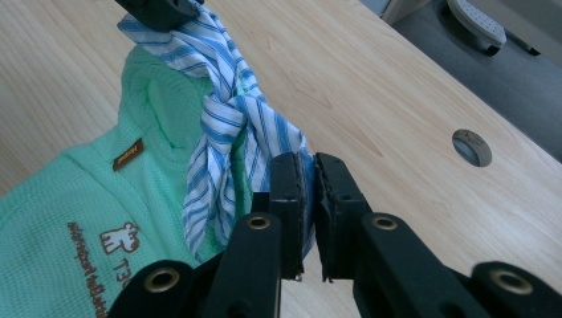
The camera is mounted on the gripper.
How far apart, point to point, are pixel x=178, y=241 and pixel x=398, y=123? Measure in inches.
roughly 10 inches
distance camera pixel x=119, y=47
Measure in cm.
roughly 28 centimetres
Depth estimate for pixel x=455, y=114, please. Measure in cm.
roughly 34 centimetres
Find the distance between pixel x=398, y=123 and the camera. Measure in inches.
roughly 12 inches
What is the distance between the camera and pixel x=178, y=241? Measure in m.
roughly 0.20 metres
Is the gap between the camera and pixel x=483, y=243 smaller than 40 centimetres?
yes
